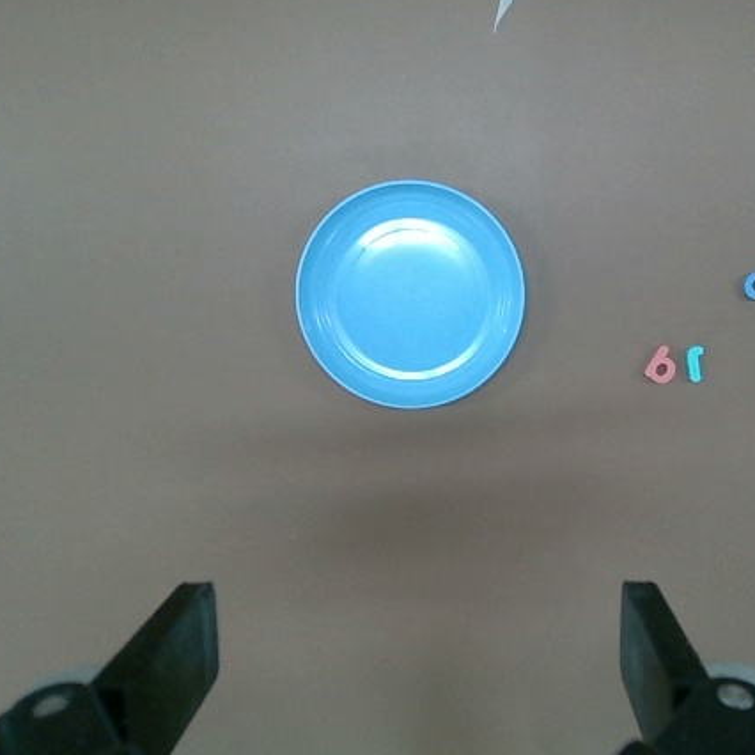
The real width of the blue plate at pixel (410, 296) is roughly 199 millimeters.
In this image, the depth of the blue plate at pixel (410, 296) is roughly 613 millimeters.
